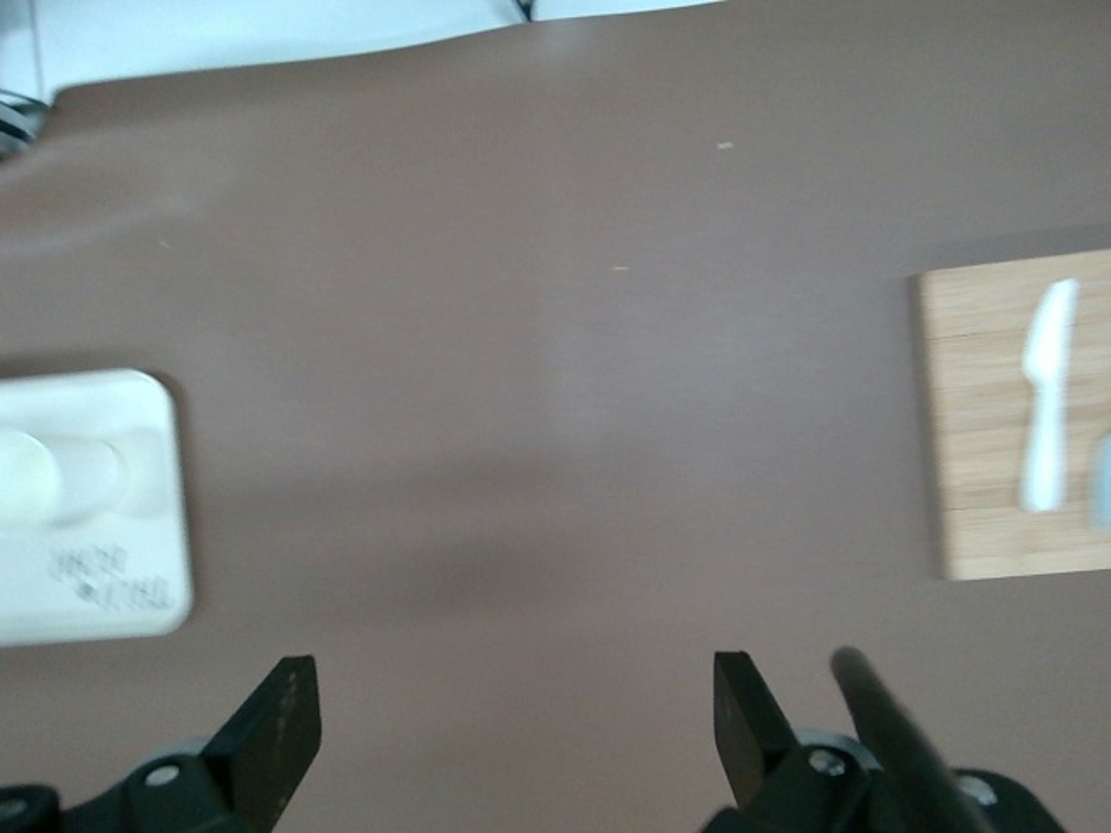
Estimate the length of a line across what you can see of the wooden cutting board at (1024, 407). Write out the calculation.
Real span ~ 23.4 cm
Edges: (1013, 263), (1038, 573)
Apparent span = sqrt((1038 - 1013)**2 + (573 - 263)**2) = 311 px
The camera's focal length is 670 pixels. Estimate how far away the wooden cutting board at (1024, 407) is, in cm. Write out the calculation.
Depth = focal length * real span / apparent span = 670 * 23.4 / 311 = 50.4 cm
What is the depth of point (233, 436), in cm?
55.9
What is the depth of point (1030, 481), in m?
0.50
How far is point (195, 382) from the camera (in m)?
0.56
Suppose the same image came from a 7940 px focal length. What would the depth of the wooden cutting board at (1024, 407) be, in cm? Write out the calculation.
Depth = focal length * real span / apparent span = 7940 * 23.4 / 311 = 597.4 cm
